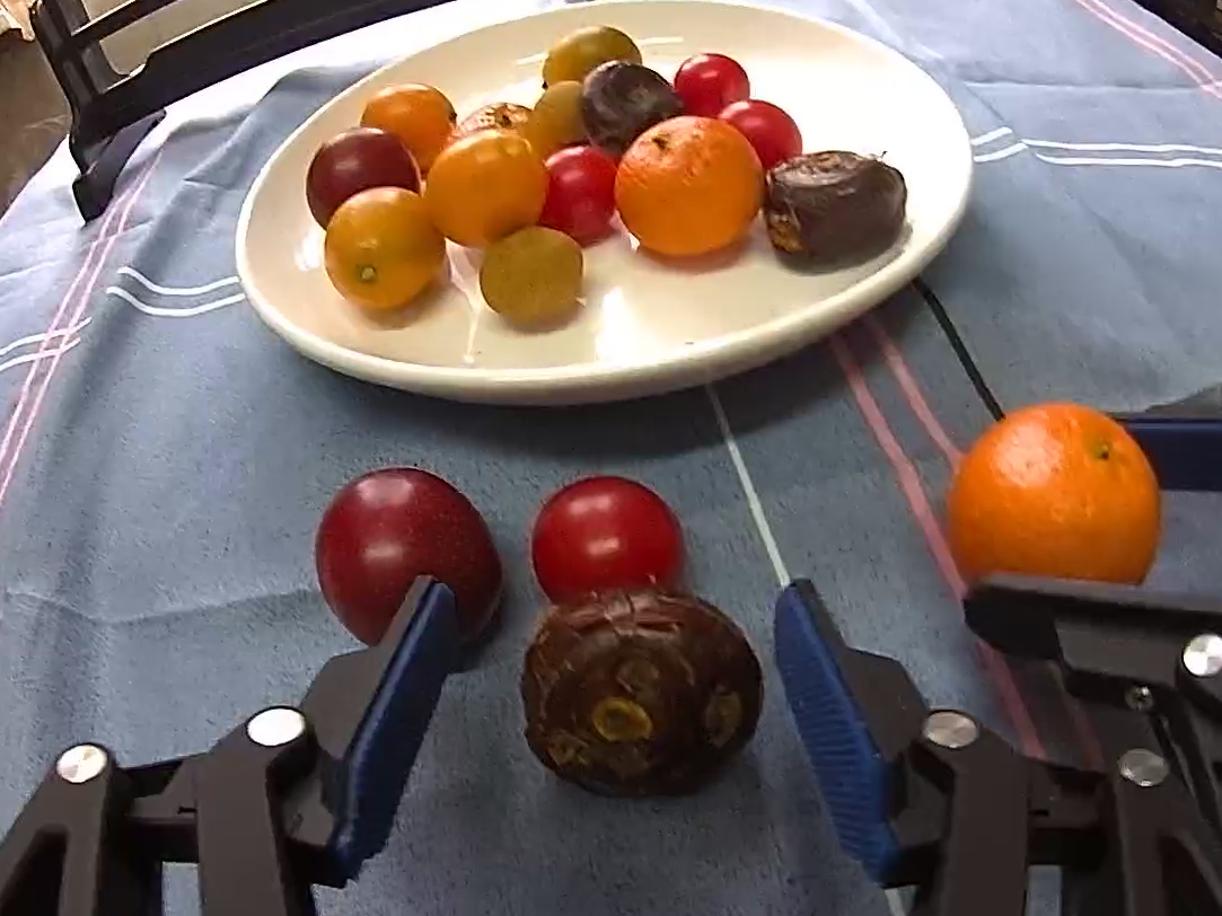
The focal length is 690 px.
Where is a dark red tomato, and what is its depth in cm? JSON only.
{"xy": [606, 534], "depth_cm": 13.0}
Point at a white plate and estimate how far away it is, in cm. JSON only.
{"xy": [656, 325], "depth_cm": 18.9}
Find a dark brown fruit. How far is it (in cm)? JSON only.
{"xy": [643, 686], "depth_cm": 10.6}
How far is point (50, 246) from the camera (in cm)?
30.7
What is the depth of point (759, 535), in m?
0.154
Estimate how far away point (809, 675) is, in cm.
9.8
